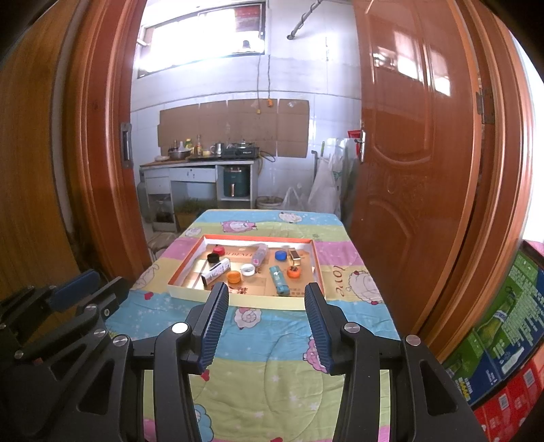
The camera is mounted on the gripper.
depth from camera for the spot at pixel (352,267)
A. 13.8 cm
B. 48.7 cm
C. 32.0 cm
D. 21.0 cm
B. 48.7 cm
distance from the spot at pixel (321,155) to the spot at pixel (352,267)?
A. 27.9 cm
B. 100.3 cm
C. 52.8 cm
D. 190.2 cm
D. 190.2 cm
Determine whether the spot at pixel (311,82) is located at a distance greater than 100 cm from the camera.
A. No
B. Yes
B. Yes
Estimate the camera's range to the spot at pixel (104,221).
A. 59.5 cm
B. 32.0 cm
B. 32.0 cm
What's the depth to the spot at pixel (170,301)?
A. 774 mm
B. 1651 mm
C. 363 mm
C. 363 mm
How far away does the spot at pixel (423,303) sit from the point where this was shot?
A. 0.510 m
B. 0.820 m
A. 0.510 m
